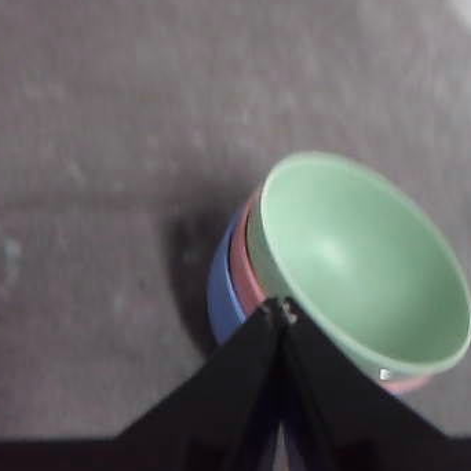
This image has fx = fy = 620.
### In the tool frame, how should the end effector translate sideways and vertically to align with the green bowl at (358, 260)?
Right: 5.6 centimetres / down: 12.7 centimetres

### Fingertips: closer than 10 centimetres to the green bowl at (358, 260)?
No

